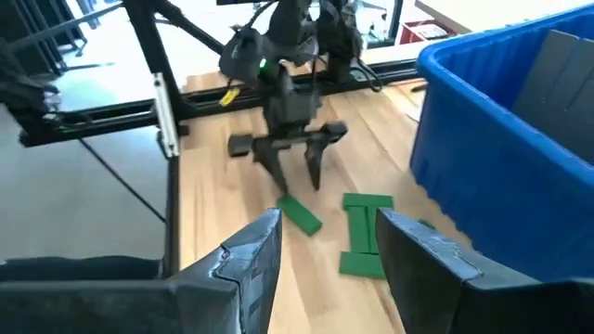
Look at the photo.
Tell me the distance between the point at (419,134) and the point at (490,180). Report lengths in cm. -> Around 12.9 cm, point to point.
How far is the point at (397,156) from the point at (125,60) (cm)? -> It comes to 258.1 cm.
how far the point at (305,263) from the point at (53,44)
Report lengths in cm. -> About 277.9 cm, straight-line.
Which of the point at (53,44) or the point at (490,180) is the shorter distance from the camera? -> I'd say the point at (490,180).
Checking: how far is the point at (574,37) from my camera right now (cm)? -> Depth: 39.2 cm.
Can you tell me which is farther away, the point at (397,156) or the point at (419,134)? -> Farther: the point at (397,156)
